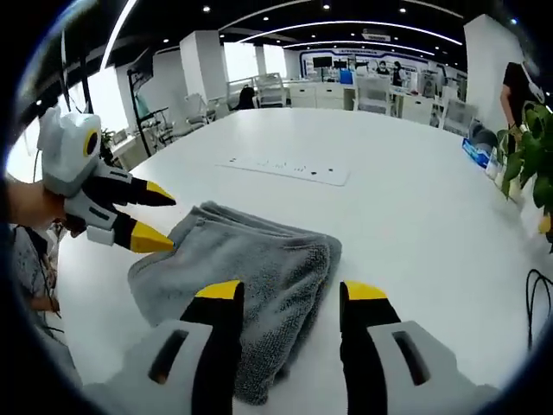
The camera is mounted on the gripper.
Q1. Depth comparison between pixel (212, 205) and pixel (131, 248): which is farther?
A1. pixel (212, 205)

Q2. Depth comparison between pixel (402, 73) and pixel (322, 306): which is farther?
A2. pixel (402, 73)

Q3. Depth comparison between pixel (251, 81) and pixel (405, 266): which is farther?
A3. pixel (251, 81)

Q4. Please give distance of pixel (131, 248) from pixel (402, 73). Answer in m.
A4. 6.523

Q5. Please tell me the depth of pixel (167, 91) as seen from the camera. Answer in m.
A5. 3.199

